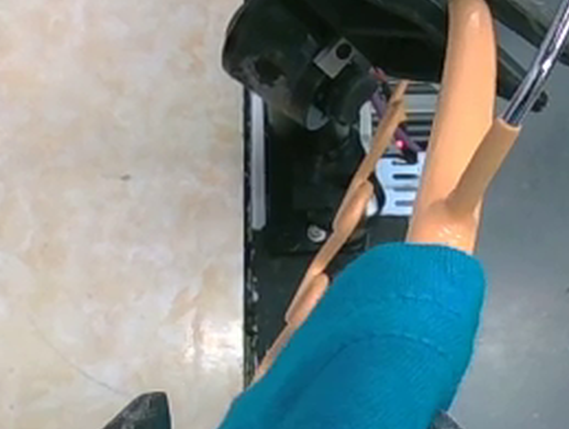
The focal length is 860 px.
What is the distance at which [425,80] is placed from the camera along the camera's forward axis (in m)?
0.30

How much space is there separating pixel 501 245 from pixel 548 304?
5.3 centimetres

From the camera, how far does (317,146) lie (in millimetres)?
612

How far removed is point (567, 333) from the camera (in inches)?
22.89

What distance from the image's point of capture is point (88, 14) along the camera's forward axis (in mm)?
693

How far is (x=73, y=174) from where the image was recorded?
0.63 metres

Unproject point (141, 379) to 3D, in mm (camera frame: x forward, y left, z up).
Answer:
(570, 96, -111)

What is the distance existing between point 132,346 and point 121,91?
201 mm

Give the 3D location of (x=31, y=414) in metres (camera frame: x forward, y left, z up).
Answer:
(0.559, 0.168, -0.133)

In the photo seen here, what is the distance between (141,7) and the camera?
0.69 m

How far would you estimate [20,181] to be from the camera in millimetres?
631

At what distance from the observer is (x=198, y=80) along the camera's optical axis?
0.67m

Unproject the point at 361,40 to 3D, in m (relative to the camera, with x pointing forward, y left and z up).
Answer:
(0.292, -0.025, 0.057)

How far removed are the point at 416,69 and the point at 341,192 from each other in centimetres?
32.8

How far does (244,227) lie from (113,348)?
0.13m

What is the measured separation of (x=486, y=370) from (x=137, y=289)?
0.25 m

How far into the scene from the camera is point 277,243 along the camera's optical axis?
607 mm
